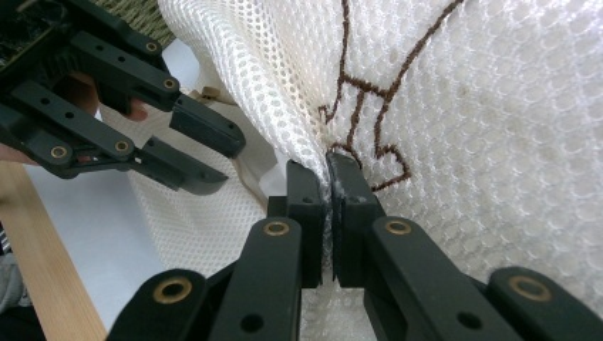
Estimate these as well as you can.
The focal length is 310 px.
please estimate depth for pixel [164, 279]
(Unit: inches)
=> about 2.3 in
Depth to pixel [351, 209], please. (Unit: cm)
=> about 7.9 cm
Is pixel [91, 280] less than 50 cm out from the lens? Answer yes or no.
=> yes
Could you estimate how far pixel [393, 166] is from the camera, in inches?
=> about 4.6 in
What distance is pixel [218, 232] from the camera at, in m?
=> about 0.212 m
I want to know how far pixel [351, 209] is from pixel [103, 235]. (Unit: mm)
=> about 236 mm
